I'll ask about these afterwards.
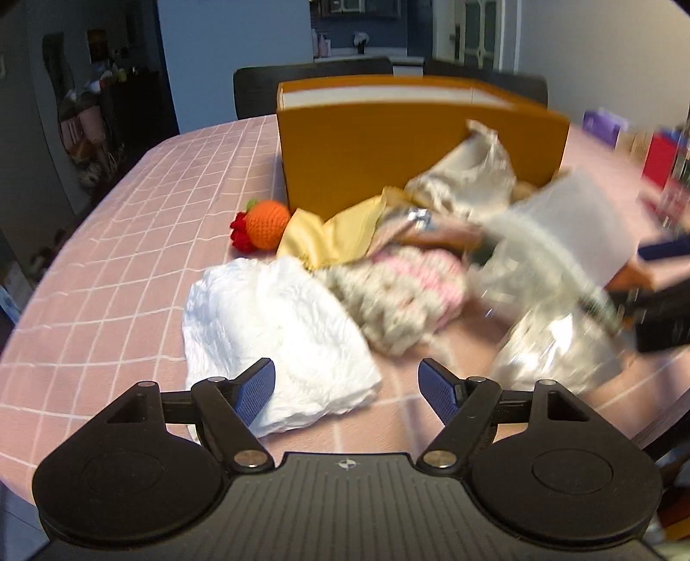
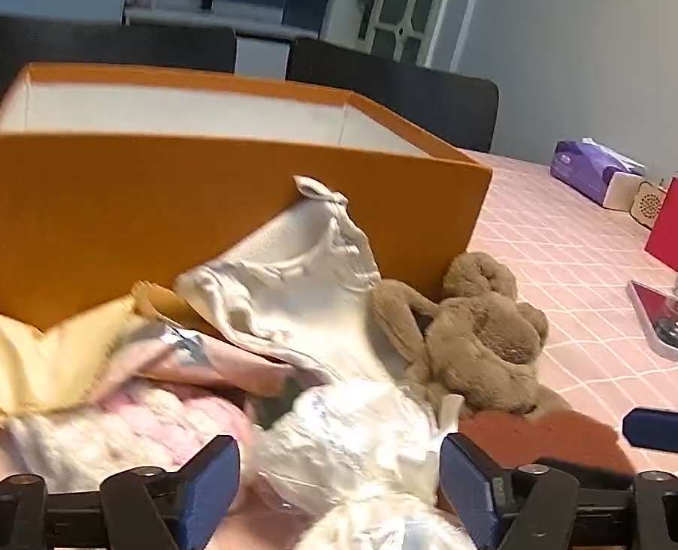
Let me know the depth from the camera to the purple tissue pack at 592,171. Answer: 88.2 centimeters
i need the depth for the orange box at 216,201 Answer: 27.3 centimeters
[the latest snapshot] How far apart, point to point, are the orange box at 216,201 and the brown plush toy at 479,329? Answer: 15.3 centimeters
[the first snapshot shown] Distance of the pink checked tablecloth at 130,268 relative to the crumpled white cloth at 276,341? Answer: 20.4 centimeters
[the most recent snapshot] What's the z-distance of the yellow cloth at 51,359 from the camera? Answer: 23.8 centimeters
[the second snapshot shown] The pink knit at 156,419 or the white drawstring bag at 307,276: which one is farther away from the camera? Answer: The white drawstring bag
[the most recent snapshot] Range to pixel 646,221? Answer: 84.5 centimeters
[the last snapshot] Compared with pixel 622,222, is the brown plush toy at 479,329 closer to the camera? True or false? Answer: True
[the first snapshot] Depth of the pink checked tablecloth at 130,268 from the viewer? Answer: 26.6 centimeters
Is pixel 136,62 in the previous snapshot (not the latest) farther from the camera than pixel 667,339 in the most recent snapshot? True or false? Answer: True
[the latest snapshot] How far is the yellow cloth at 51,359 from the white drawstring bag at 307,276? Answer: 13.6 centimeters
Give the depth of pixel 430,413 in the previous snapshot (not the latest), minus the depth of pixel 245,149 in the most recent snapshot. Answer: -10.2 centimeters
